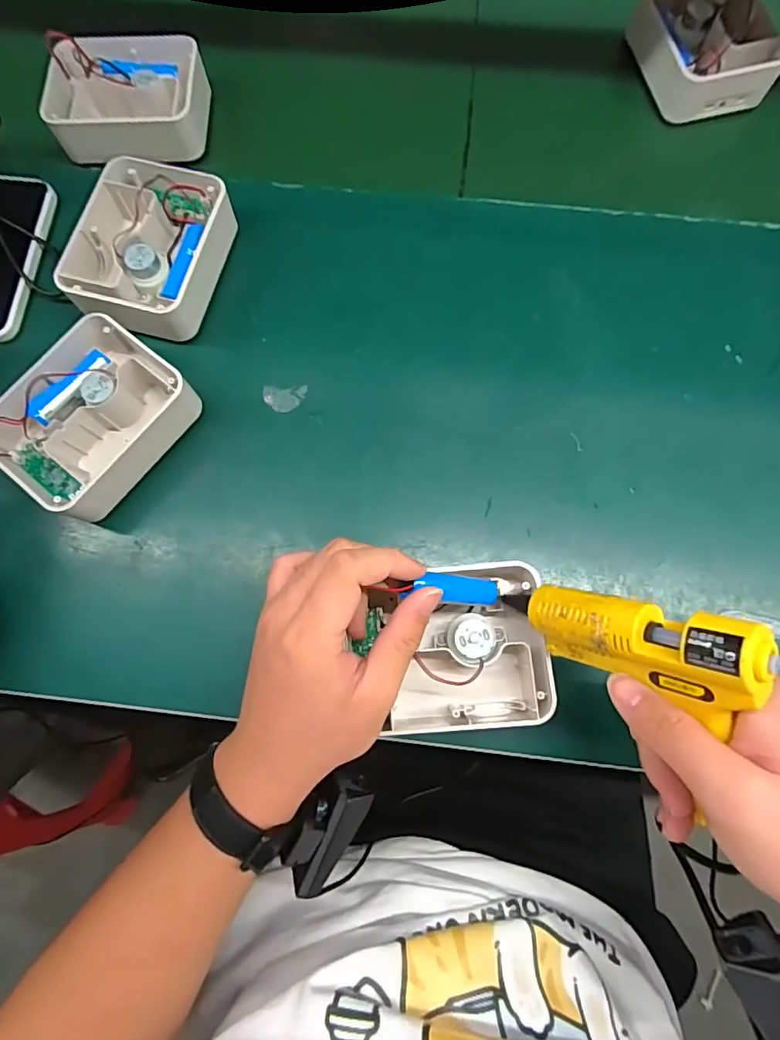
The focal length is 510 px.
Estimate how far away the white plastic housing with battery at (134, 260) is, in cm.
40.2
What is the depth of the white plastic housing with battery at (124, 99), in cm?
44.4
